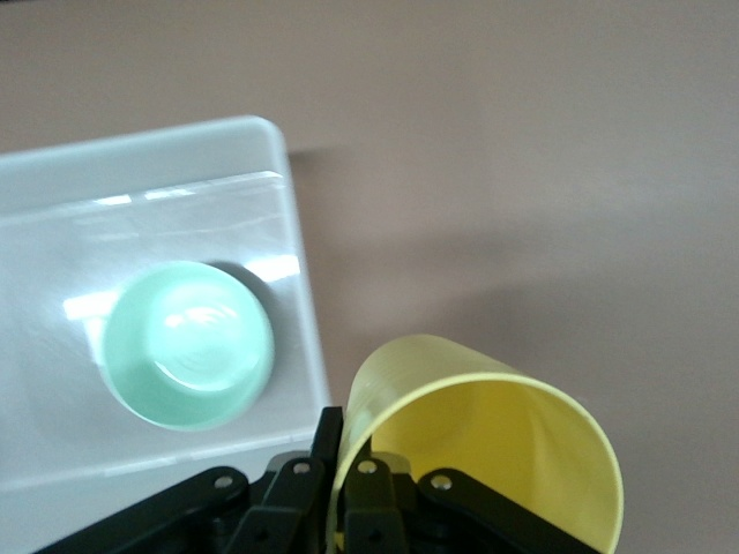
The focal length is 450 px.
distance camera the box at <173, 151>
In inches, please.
10.8 in.
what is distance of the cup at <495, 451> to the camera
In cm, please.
19.9 cm.
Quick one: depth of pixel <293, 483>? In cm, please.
11.1 cm.
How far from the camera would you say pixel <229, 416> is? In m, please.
0.351 m.
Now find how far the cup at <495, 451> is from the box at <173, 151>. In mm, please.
248 mm.
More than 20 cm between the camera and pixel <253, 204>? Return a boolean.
True
